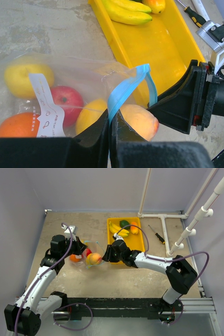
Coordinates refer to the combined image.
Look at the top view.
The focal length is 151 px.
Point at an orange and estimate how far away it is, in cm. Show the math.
Position in the image: (17, 126)
Edge pixels: (0, 125), (39, 124)
Size in pixels = √((39 − 0)² + (125 − 124)²) = 39 px
Actual size ≈ 6.1 cm
Depth = focal length × actual size / size in pixels = 151 × 6.1 / 39 = 23.6 cm
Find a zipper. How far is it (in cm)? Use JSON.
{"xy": [127, 87], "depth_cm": 13.1}
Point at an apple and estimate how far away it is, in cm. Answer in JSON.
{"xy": [64, 105], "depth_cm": 25.8}
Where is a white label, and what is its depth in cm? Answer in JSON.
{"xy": [45, 105], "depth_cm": 23.9}
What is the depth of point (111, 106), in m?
0.123
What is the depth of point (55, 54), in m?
0.335
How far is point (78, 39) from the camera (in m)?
0.366
